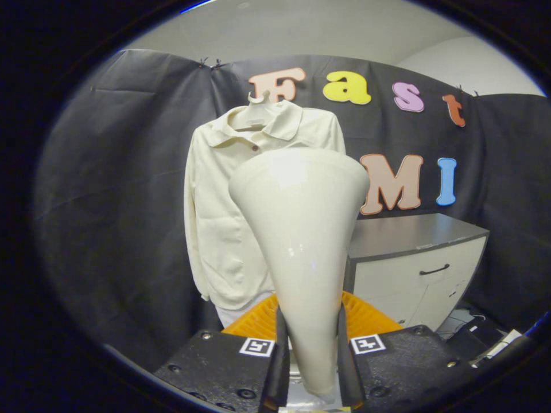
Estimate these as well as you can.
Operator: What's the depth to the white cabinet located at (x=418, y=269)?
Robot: Its depth is about 35.8 cm.
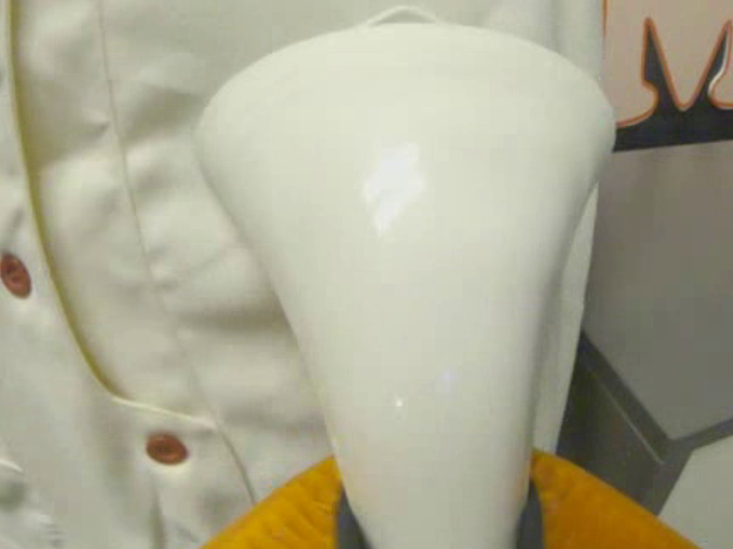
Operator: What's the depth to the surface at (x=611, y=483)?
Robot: Its depth is about 21.1 cm.
